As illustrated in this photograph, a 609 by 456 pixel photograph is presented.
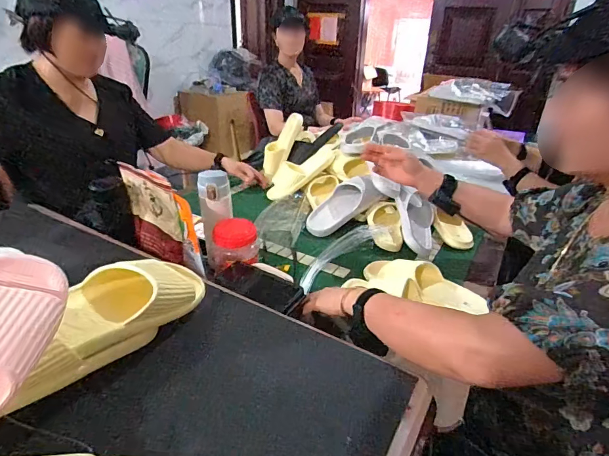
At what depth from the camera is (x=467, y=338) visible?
0.433m

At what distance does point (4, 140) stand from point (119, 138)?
0.304 metres

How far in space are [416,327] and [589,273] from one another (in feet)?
0.681

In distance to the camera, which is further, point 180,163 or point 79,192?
point 180,163

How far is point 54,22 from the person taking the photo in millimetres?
1023

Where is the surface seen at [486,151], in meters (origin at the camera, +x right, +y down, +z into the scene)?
(0.577, -0.242, 1.157)

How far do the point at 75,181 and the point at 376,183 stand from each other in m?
0.935

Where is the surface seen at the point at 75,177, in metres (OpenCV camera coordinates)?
(-0.714, -0.157, 1.213)

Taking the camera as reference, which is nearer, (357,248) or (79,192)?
(357,248)

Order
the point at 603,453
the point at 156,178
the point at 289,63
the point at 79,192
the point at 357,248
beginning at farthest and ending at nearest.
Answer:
the point at 289,63 > the point at 79,192 > the point at 357,248 > the point at 156,178 > the point at 603,453

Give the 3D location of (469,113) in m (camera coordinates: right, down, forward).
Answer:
(0.795, -0.550, 1.761)

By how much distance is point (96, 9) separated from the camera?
105.5cm

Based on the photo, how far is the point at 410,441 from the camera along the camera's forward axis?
1.326 feet

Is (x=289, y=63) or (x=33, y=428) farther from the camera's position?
(x=289, y=63)

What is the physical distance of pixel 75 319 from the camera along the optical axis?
0.439 metres

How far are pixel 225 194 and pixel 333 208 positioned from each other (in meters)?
0.371

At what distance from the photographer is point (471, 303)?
0.752m

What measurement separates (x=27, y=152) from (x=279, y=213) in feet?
2.426

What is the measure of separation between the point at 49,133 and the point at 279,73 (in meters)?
1.292

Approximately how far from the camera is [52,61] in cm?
106.1

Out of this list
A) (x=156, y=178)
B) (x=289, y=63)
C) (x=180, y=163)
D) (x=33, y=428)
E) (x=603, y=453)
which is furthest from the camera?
(x=289, y=63)

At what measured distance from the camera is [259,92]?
2.066 meters

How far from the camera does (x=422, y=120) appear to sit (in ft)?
5.709
